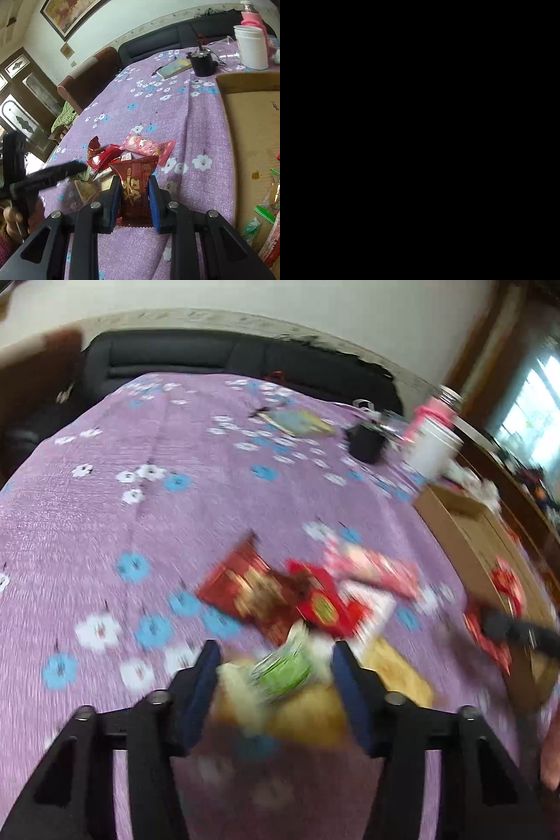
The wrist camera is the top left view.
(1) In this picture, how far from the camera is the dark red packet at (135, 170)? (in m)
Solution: 0.121 meters
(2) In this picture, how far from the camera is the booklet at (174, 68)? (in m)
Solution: 0.357 meters
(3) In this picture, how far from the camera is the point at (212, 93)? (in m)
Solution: 0.213 meters
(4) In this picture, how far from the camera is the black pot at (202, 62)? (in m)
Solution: 0.245 meters
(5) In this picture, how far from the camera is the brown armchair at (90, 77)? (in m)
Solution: 1.322 meters
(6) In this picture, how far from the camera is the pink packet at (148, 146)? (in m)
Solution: 0.194 meters
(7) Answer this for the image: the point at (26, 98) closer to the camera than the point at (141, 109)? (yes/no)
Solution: no
